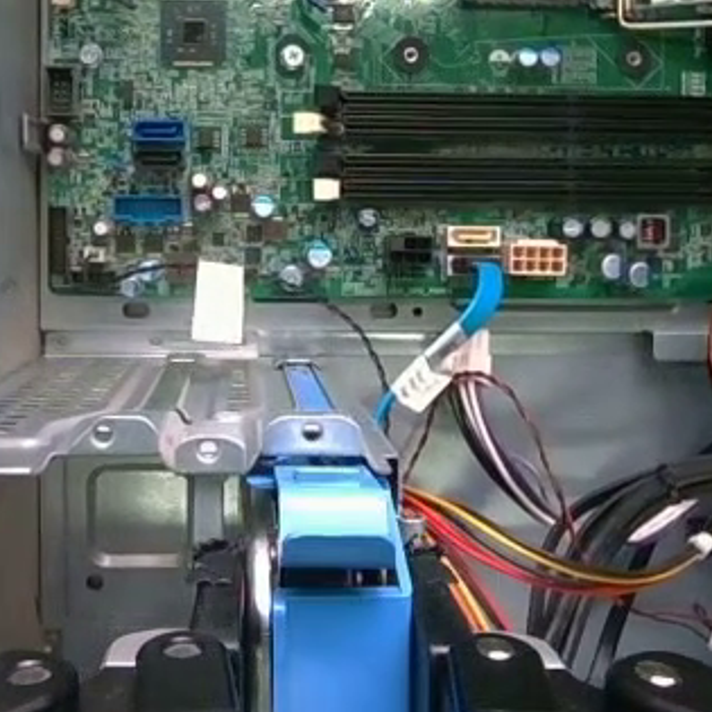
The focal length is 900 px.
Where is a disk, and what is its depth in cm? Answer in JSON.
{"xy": [342, 609], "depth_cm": 13.2}
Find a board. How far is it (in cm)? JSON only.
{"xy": [450, 41], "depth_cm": 29.8}
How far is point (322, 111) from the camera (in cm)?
29.0
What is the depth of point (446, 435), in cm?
31.1
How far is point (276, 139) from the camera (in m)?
0.296
